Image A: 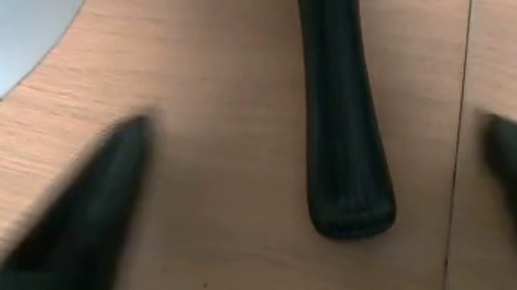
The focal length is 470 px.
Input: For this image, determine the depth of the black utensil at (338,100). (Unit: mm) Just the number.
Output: 138
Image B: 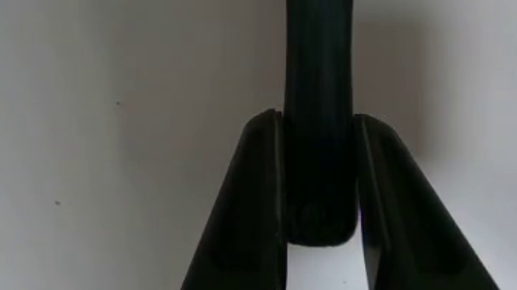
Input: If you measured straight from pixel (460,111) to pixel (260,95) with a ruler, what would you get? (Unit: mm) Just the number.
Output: 68
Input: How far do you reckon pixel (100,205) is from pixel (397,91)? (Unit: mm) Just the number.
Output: 108
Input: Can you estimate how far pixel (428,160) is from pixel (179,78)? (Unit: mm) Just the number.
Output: 88
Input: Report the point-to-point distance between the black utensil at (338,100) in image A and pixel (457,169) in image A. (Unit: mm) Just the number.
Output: 48
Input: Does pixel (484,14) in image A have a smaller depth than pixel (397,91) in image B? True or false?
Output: false
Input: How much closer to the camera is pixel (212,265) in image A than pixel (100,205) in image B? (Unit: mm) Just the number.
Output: 23
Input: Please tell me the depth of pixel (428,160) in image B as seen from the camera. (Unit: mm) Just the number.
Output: 160
